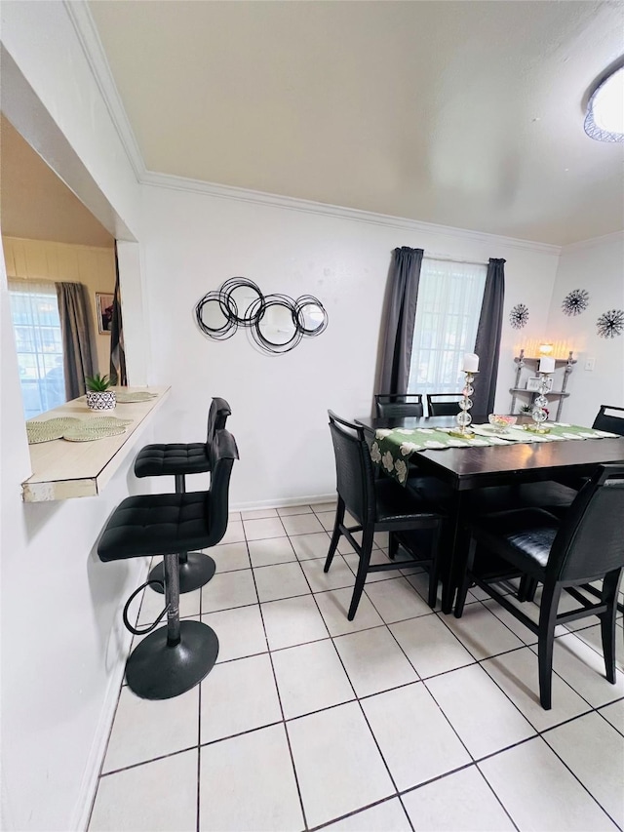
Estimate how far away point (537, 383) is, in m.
3.600
